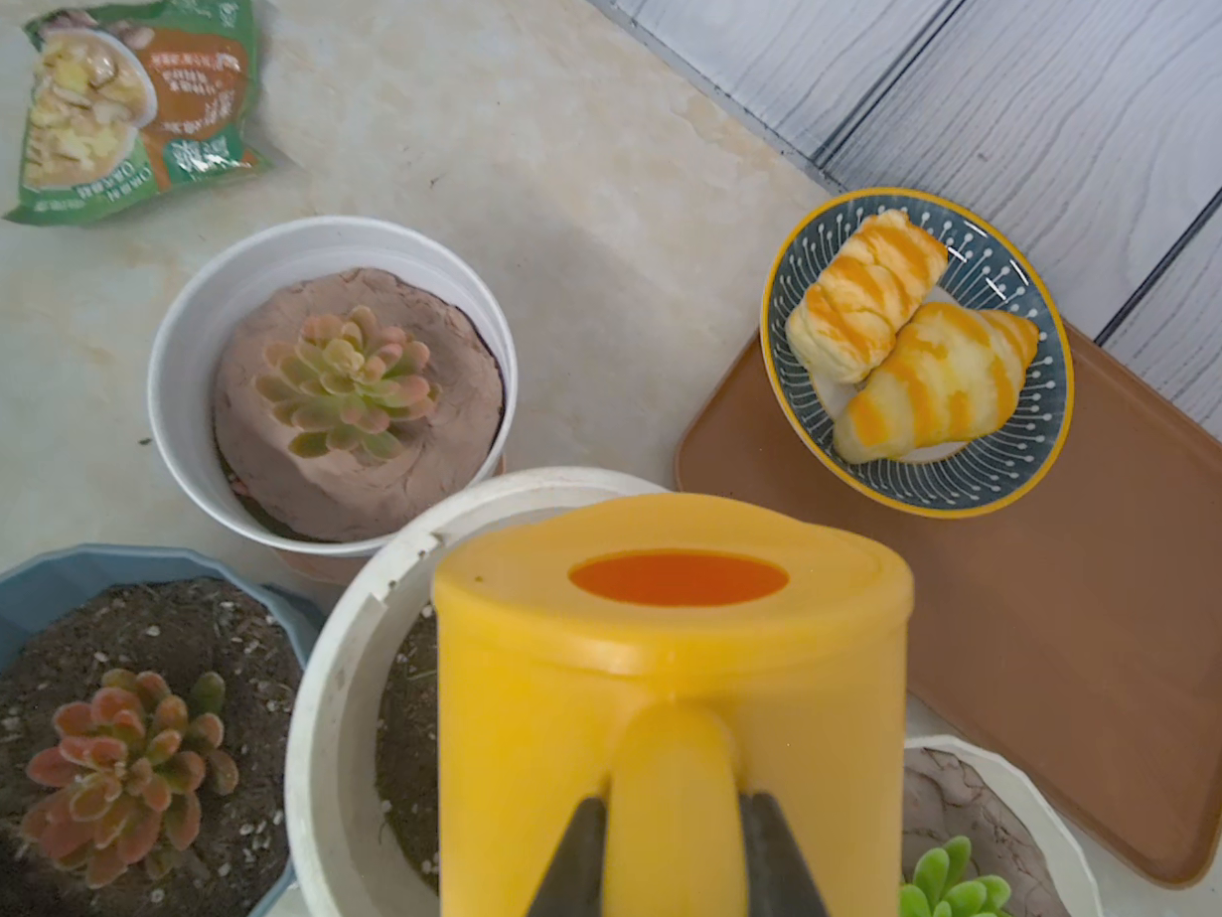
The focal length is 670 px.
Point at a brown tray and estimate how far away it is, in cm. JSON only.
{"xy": [1103, 598], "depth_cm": 39.3}
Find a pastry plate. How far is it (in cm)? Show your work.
Pixel: (991, 470)
Endpoints: (793, 230), (1041, 477)
Size in the image = √((1041 − 793)² + (477 − 230)²) = 350 px
Actual size ≈ 18.6 cm
Depth = focal length × actual size / size in the image = 670 × 18.6 / 350 = 35.6 cm
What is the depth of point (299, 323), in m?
0.296
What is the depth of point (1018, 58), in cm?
44.0
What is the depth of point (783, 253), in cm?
38.5
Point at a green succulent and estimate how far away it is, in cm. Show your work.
Pixel: (342, 386)
Endpoints: (313, 316), (390, 458)
Size in the image = √((390 − 313)² + (458 − 316)²) = 162 px
Actual size ≈ 7.0 cm
Depth = focal length × actual size / size in the image = 670 × 7.0 / 162 = 29.0 cm
